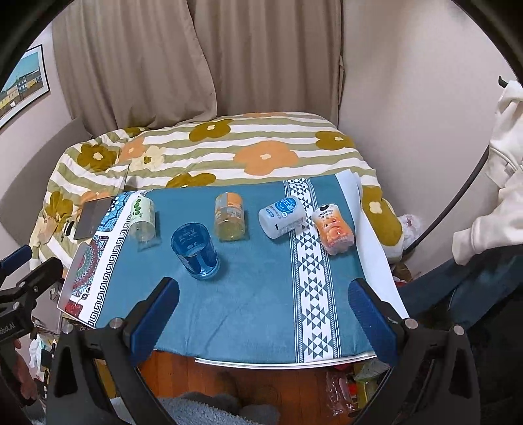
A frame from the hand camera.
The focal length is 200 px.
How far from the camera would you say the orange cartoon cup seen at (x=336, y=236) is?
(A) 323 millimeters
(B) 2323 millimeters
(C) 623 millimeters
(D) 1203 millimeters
A
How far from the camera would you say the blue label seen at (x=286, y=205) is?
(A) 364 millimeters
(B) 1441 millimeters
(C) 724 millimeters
A
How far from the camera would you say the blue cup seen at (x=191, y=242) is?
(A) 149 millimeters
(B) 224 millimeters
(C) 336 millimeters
C
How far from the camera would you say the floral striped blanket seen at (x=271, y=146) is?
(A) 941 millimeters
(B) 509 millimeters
A
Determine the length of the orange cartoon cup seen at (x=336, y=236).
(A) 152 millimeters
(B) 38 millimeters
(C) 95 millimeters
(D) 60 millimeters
C
